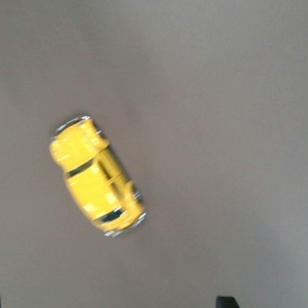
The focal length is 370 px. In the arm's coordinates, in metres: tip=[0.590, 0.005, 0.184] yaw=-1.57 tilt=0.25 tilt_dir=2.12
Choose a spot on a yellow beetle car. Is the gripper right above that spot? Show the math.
Yellow beetle car: at (96, 176)
Spot straight below the gripper: (163, 189)
Gap right in the image ≈ -0.051 m
Gap up in the image ≈ 0.019 m
Image right, in the arm's axes = (cos(yaw), sin(yaw)) = (cos(-1.57), sin(-1.57)) = (0.001, -1.000)
Image up, in the arm's axes = (-sin(yaw), cos(yaw)) = (1.000, 0.001)
Move = gap right * image right + gap up * image up = -0.051 * (0.001, -1.000) + 0.019 * (1.000, 0.001) = (0.019, 0.051) m
Goal = tip + move = (0.590, 0.005) + (0.019, 0.051) = (0.609, 0.056) m
Distance to move = sqrt(0.019^2 + 0.051^2) = 0.054 m
Lined up (within 0.02 m)? 0.054 >= 0.02, so no
